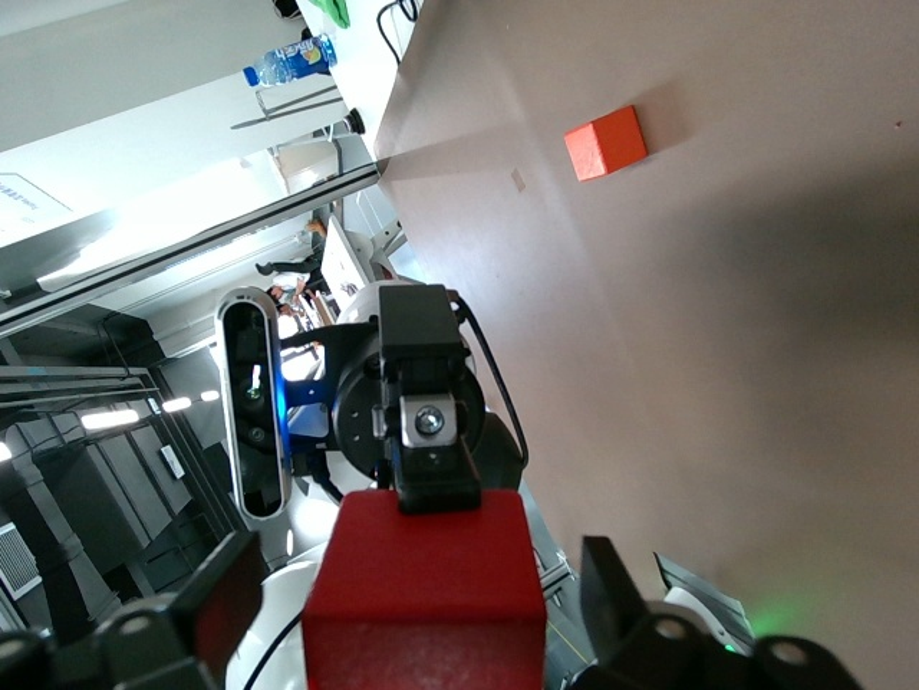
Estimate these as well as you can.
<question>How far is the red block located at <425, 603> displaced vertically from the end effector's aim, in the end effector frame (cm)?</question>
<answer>down by 1.6</answer>
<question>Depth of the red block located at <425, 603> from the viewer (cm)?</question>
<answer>16.5</answer>
